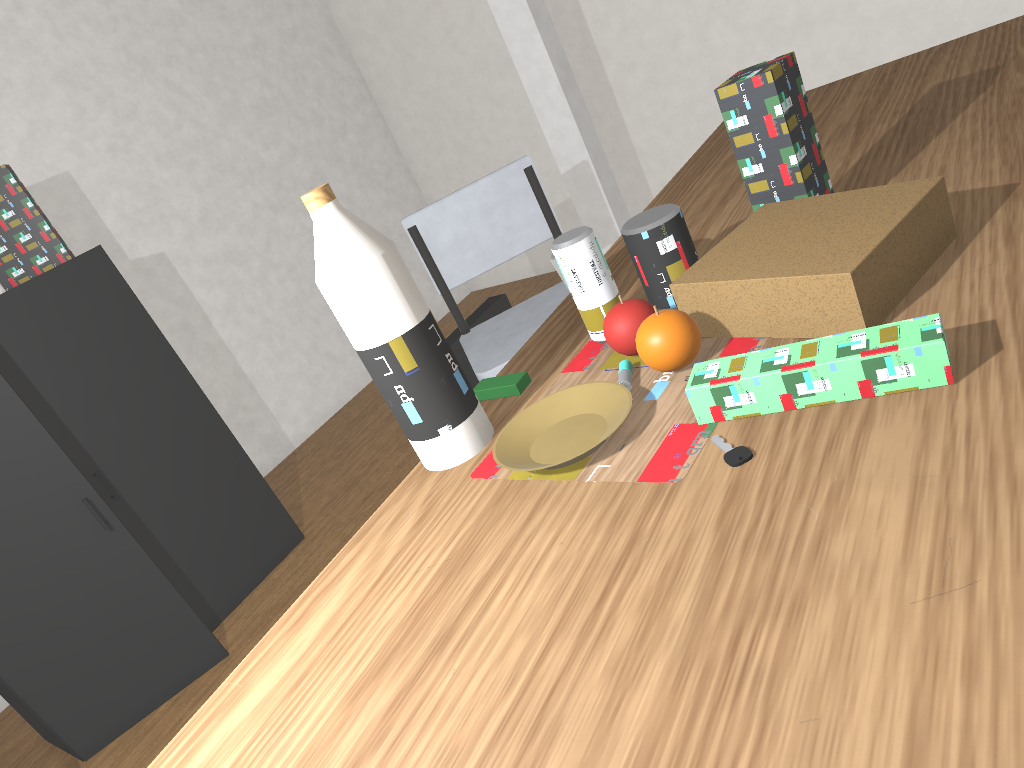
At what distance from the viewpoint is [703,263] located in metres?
0.800

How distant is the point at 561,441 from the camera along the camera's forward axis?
28.81 inches

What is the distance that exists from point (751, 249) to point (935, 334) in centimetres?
25.6

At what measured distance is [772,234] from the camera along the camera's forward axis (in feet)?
2.575

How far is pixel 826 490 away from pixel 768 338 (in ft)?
0.832

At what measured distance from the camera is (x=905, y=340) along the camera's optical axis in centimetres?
56.0

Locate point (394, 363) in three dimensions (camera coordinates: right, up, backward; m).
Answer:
(-0.118, 0.021, -0.747)

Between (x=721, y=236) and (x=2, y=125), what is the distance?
279.0 centimetres

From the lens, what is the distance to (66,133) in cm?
285.8

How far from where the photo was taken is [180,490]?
2.318 metres

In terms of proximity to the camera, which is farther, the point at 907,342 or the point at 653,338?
the point at 653,338

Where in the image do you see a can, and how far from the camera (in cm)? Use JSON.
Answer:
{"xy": [659, 251], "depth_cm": 86.3}

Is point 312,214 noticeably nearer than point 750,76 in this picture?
Yes

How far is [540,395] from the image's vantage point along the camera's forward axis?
857 millimetres

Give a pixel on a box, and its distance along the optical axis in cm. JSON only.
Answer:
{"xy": [823, 371], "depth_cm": 58.5}

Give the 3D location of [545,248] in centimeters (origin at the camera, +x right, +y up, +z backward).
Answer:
(18.3, 74.0, -408.0)

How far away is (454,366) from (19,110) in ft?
9.200

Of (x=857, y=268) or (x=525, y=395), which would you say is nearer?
(x=857, y=268)

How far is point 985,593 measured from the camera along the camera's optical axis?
395 mm
